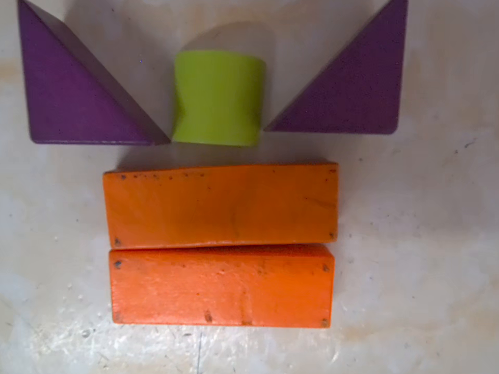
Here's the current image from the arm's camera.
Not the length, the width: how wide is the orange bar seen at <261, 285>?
30 millimeters.
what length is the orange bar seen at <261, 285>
89 millimeters.
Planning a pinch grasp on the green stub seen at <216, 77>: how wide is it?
33 millimeters.
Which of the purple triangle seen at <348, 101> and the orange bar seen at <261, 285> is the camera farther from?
The orange bar.
